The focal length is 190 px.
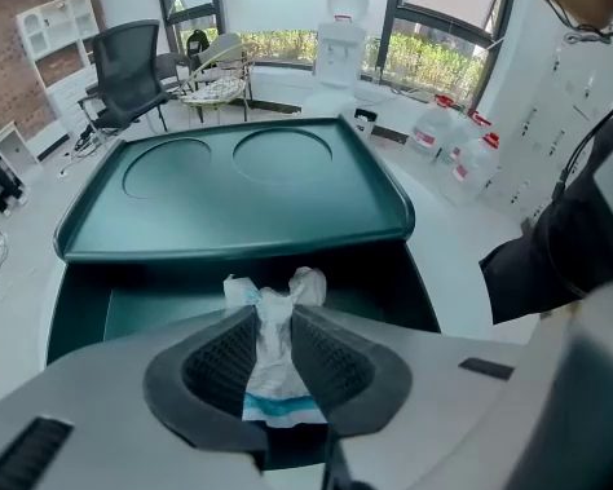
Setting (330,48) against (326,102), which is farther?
(326,102)

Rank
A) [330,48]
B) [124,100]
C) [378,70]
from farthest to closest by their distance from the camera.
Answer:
[378,70], [330,48], [124,100]

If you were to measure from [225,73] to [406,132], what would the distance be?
2267 mm

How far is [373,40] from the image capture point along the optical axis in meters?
1.419

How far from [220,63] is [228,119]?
0.895 m

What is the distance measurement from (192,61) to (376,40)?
2.145 metres

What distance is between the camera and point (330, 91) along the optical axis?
4.775ft

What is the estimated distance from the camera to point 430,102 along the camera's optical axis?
1.555 metres

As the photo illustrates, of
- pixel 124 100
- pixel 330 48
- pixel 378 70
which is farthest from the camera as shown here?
pixel 378 70

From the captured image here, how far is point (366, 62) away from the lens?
5.402 feet

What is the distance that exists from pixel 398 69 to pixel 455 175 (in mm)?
1380

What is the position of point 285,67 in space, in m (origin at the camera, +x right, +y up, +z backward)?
(-0.193, 2.220, -1.854)

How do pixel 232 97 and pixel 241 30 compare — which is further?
pixel 241 30

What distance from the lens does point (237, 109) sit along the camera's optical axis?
6.746ft

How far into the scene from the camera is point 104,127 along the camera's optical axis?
0.852m

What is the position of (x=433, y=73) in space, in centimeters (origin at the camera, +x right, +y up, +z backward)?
(154.1, 182.7, -153.8)

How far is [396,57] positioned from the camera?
1.529 metres

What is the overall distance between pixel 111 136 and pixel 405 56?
12.541 feet

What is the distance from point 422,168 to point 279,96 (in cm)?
182.5

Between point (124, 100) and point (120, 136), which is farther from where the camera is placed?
point (120, 136)

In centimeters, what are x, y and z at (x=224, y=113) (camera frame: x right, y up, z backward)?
(-101.8, 167.8, -199.2)

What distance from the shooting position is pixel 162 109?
1.964 metres

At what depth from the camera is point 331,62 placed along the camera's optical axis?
4.056 feet
